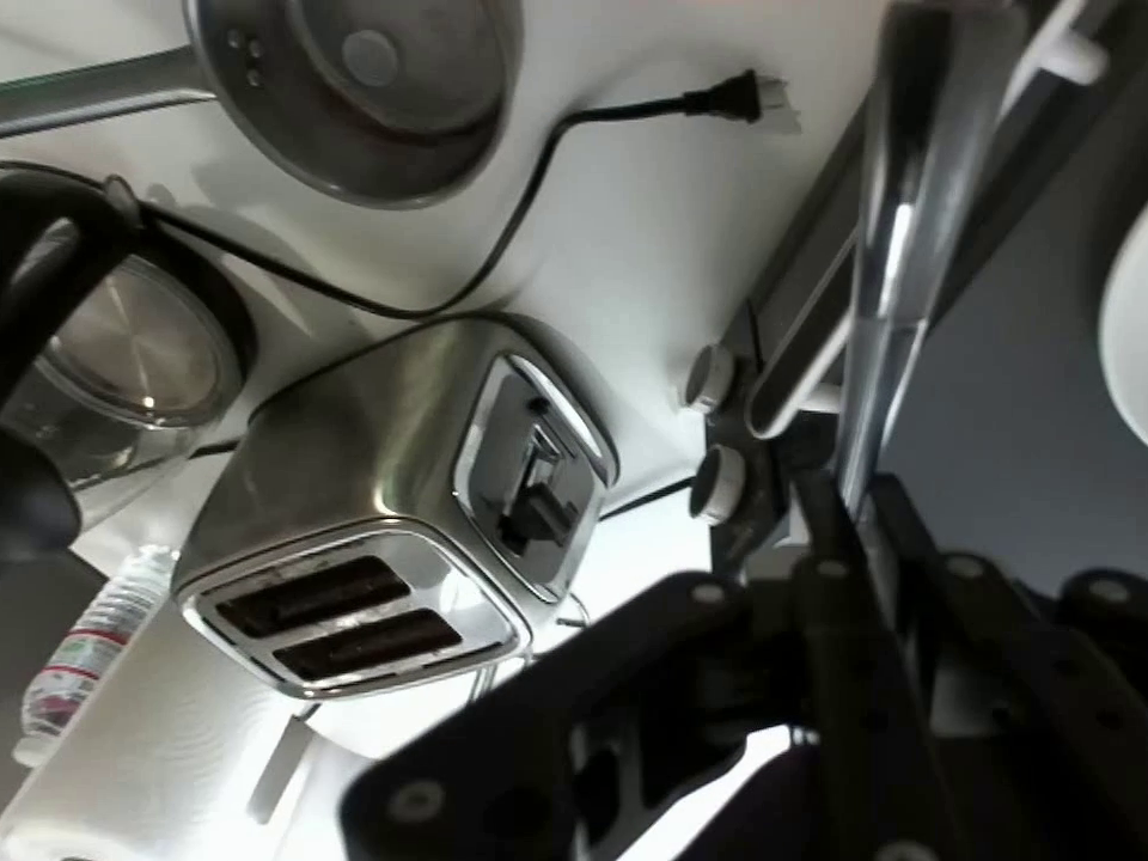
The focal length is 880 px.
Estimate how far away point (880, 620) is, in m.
0.111
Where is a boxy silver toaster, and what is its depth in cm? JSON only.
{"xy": [396, 521], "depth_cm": 47.6}
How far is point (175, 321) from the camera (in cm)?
60.6
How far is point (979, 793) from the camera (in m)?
0.088
